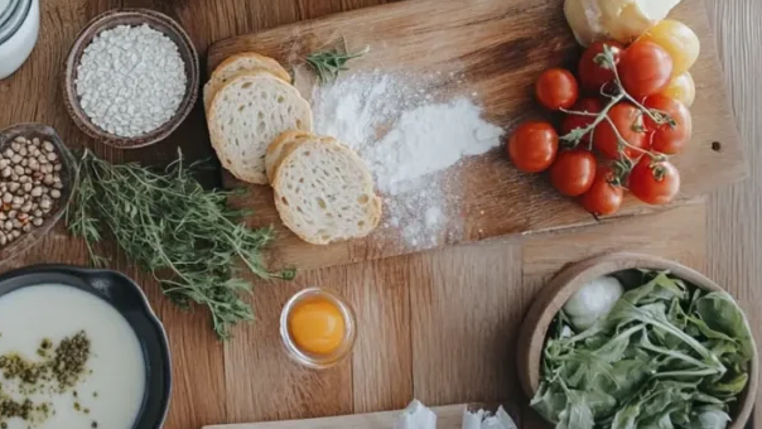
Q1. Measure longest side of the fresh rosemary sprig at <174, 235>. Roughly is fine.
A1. Roughly 6 inches.

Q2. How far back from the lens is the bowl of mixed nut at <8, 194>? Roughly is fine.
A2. 37 inches or so.

